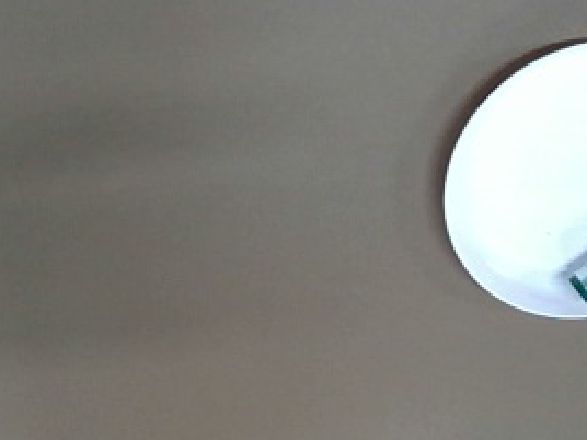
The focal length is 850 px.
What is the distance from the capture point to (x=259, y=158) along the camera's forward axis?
0.53 m

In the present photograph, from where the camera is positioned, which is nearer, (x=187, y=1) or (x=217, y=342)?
(x=187, y=1)

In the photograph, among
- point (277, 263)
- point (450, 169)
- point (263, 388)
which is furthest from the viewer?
point (263, 388)

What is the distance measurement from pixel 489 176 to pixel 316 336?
0.16 m

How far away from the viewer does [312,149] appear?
53.3cm

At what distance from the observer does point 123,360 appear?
0.59m

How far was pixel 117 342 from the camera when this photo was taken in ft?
1.91

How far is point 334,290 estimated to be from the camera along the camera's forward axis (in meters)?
0.57

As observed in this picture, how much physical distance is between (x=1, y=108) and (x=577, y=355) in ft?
1.39

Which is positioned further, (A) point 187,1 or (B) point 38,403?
(B) point 38,403

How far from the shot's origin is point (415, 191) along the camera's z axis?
1.800 feet

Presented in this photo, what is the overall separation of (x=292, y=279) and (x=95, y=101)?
174 millimetres

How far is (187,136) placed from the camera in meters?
0.52

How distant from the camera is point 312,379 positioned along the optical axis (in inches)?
23.73

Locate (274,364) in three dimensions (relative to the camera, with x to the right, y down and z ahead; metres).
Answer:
(-0.014, 0.100, 0.596)

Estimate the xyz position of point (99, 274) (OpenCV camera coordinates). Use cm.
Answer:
(-12.9, 3.6, 55.9)

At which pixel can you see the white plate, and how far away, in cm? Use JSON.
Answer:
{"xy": [566, 152], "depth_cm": 54.1}

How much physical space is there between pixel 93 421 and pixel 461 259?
0.930 feet
